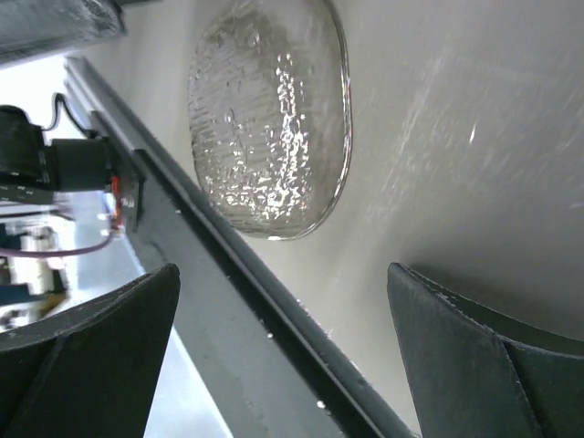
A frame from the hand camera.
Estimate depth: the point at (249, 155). 8.9 inches
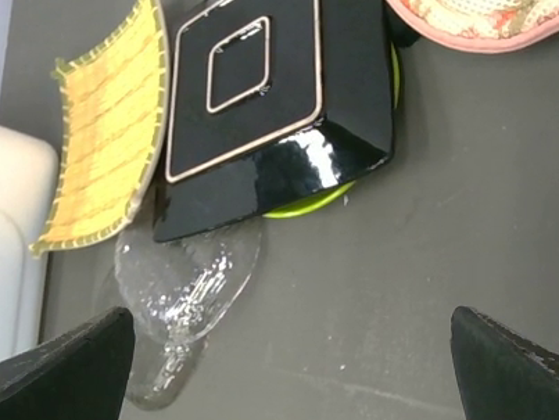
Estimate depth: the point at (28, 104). 27.4 inches
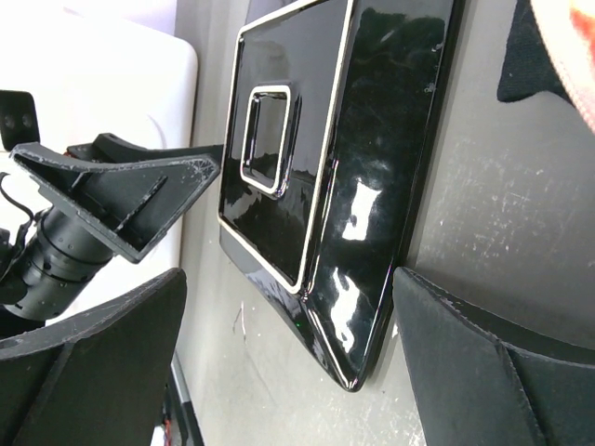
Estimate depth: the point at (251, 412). 11.8 inches
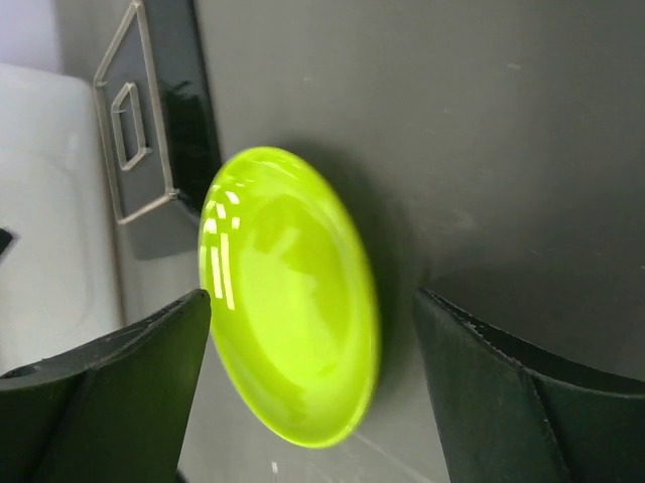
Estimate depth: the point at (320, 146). 7.2 inches
